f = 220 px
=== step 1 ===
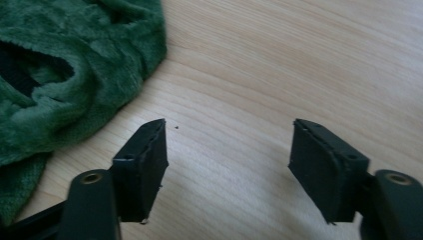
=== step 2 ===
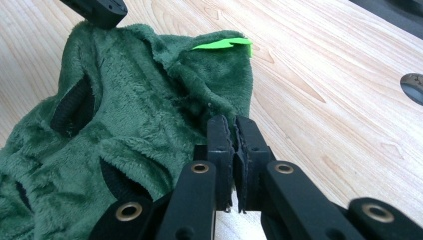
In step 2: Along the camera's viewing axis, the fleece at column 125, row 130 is 12 cm out.
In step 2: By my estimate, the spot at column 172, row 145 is 11 cm from the camera.
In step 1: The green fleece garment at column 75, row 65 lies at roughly 12 cm from the camera.
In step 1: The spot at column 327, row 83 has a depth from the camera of 14 cm.
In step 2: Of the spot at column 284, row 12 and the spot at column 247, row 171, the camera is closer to the spot at column 247, row 171.
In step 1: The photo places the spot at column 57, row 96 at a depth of 12 cm.
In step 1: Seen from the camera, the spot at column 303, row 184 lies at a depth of 9 cm.
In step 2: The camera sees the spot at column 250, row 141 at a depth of 8 cm.
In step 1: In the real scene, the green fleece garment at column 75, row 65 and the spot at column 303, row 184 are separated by 13 cm, point to point.
